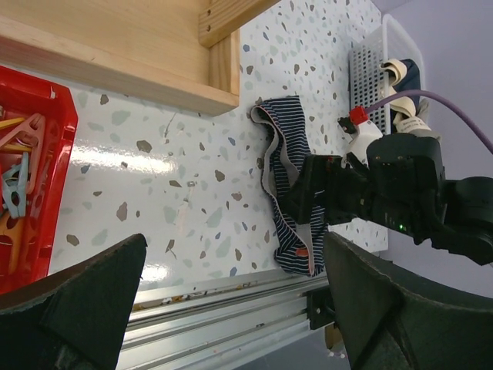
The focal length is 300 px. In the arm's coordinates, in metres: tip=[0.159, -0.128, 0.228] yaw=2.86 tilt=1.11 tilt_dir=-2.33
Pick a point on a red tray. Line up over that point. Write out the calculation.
Red tray: pixel (46, 116)
Going straight down, the gripper lands at: (94, 223)
Gap right in the image ~ -0.050 m
Gap up in the image ~ 0.098 m
Image right, in the arm's axes = (cos(yaw), sin(yaw)) = (cos(2.86), sin(2.86)) = (-0.961, 0.278)
Image up, in the arm's axes = (-sin(yaw), cos(yaw)) = (-0.278, -0.961)
Move = gap right * image right + gap up * image up = -0.050 * (-0.961, 0.278) + 0.098 * (-0.278, -0.961) = (0.021, -0.108) m
Target = tip + move = (0.159, -0.128) + (0.021, -0.108) = (0.180, -0.236) m
Distance to move = sqrt(0.021**2 + (-0.108)**2) = 0.110 m
Lined up before moving (within 0.02 m)? 0.110 >= 0.02, so no
